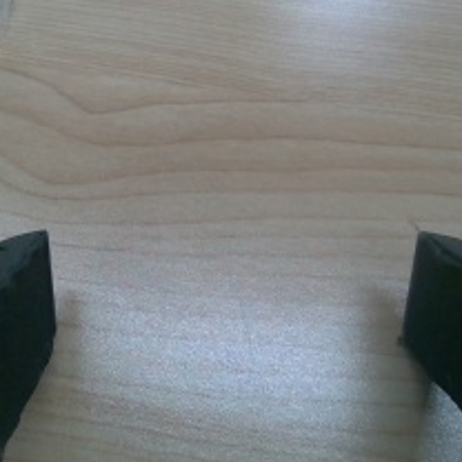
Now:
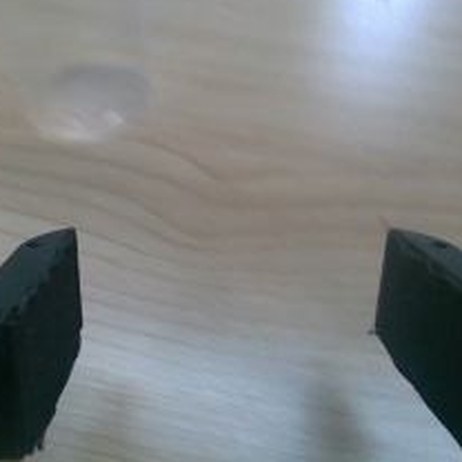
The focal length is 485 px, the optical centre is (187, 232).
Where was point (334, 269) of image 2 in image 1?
[214, 215]
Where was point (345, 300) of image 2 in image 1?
[224, 253]
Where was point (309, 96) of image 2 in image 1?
[205, 5]
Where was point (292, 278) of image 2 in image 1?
[163, 229]
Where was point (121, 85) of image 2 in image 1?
out of view
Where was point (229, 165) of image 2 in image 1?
[101, 93]
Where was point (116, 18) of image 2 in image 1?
out of view
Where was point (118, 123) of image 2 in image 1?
out of view
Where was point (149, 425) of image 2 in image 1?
out of view
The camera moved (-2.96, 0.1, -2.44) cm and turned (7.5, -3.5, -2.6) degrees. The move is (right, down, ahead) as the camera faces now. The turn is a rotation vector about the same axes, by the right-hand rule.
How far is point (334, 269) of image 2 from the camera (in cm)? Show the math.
In image 1: (214, 215)
Lens distortion: small
With the camera's turn undone = (214, 215) rotated by (-7.5, 3.5, 2.6) degrees = (243, 281)
Disparity in x = 243 - 334 = -91 px
Pixels from centre = 243 - 187 = 56 px
Depth = (focal length * move right - pixels from centre * move ahead) / disparity = (485 * (-2.96) - 56 * (-2.44)) / (-91) = (-1435.6 - (-136.64)) / (-91) = -1298.96 / (-91) = 14.3 cm
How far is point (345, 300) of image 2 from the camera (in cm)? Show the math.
In image 1: (224, 253)
Lens distortion: small
With the camera's turn undone = (224, 253) rotated by (-7.5, 3.5, 2.6) degrees = (252, 320)
Disparity in x = 252 - 345 = -93 px
Pixels from centre = 252 - 187 = 65 px
Depth = (focal length * move right - pixels from centre * move ahead) / disparity = (485 * (-2.96) - 65 * (-2.44)) / (-93) = (-1435.6 - (-158.6)) / (-93) = -1277 / (-93) = 13.7 cm
